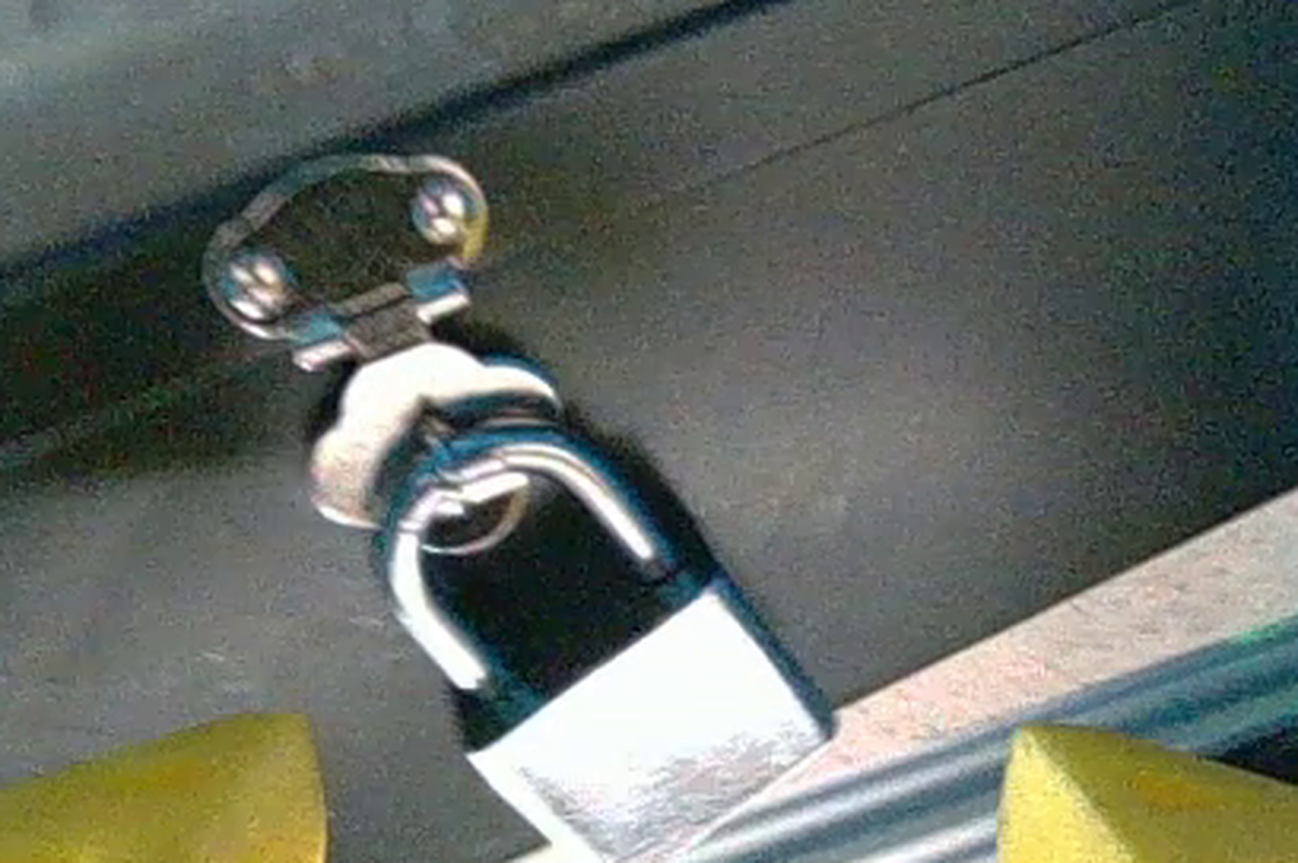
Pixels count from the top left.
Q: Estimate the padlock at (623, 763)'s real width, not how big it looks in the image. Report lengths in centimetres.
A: I'd say 2.4 centimetres.
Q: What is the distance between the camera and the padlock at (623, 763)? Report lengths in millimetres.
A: I'd say 118 millimetres.
